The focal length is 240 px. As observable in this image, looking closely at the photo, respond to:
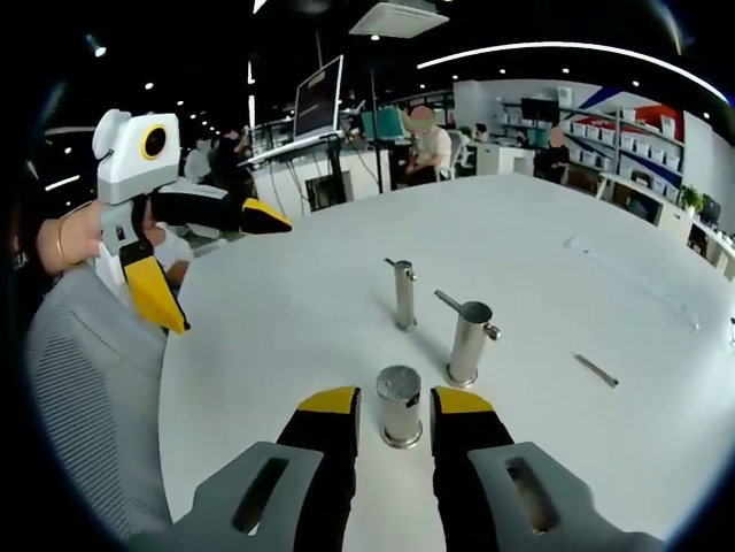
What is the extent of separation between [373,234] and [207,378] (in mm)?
316

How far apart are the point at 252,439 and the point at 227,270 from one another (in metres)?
0.30

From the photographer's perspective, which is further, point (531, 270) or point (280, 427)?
point (531, 270)

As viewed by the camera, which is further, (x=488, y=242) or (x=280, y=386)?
(x=488, y=242)

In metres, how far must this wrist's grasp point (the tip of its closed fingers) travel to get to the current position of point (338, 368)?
0.07

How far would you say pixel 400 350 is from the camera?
0.636ft

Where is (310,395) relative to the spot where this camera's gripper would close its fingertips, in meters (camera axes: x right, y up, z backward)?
(-0.058, -0.023, -0.037)

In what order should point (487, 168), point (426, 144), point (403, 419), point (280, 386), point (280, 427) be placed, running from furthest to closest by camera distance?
1. point (487, 168)
2. point (426, 144)
3. point (280, 386)
4. point (280, 427)
5. point (403, 419)

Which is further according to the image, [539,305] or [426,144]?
[426,144]

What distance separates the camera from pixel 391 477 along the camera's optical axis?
0.11 meters

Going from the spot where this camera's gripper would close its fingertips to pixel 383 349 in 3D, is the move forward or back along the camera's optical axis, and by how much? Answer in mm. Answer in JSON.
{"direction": "forward", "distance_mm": 71}

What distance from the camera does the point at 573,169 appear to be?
3404mm

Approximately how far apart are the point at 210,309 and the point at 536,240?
1.609 feet

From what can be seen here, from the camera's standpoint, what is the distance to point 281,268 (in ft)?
1.07

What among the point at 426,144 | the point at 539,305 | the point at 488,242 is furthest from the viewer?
the point at 426,144

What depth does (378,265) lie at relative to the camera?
30.9 cm

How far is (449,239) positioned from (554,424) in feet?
0.95

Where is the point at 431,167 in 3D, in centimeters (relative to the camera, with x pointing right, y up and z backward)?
(47.0, 109.2, -213.1)

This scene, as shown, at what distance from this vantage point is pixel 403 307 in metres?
0.20

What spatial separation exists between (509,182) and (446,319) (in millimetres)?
714

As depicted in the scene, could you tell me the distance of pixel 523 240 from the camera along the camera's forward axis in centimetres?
33.7

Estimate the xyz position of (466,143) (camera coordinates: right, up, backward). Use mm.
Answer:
(1290, 2104, -3135)

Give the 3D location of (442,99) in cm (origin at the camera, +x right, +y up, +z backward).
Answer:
(139.3, 418.6, -435.1)

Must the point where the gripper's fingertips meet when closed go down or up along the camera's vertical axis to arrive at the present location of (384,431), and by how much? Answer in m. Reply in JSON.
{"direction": "down", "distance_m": 0.033}

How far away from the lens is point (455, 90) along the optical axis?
415.9 centimetres

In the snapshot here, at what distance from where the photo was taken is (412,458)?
11.9 cm

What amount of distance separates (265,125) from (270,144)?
17.00 inches
